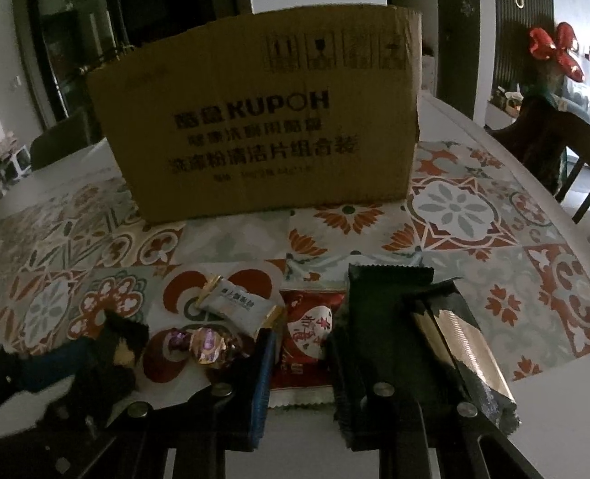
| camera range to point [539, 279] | 14.1 centimeters |
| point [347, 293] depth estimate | 15.6 centimeters |
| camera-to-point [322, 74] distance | 14.8 centimeters |
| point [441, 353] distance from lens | 10.8 centimeters |
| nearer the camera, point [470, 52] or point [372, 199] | point [372, 199] |
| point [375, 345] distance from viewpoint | 12.3 centimeters |
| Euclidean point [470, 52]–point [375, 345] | 294.6 centimeters |
